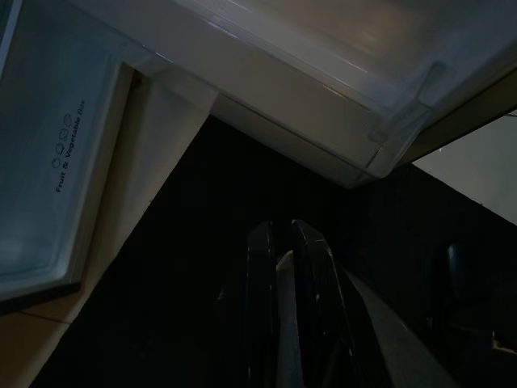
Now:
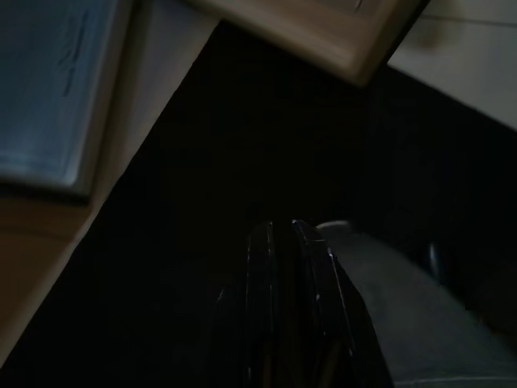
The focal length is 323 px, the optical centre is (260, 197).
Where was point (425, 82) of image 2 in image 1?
[430, 176]
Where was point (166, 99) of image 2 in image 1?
[163, 181]
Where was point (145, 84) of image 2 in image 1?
[141, 163]
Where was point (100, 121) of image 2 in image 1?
[94, 207]
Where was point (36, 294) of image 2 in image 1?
[24, 374]
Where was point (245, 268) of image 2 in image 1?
on the gripper
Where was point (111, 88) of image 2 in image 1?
[106, 171]
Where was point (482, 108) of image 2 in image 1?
[489, 205]
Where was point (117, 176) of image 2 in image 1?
[110, 259]
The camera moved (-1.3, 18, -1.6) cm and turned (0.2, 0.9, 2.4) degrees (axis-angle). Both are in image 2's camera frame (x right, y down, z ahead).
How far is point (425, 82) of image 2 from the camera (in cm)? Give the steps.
Same point in image 1: (430, 176)
Lens distortion: small
Corrected for the turn = (430, 176) rotated by (-0.2, -0.9, -2.4) degrees = (423, 170)
Shift in y = 170 - 82 = 88 px
Pixels from centre = 170 - 197 = -27 px
Depth = (focal length * move down - pixels from centre * move ahead) / shift = (323 * 18 - (-27) * (-1.6)) / 88 = (5814 - 43.2) / 88 = 5770.8 / 88 = 65.6 cm
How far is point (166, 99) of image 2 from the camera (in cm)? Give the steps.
Same point in image 1: (163, 181)
Lens distortion: small
Corrected for the turn = (163, 181) rotated by (-0.2, -0.9, -2.4) degrees = (157, 186)
Shift in y = 186 - 99 = 87 px
Pixels from centre = 186 - 197 = -11 px
Depth = (focal length * move down - pixels from centre * move ahead) / shift = (323 * 18 - (-11) * (-1.6)) / 87 = (5814 - 17.6) / 87 = 5796.4 / 87 = 66.6 cm
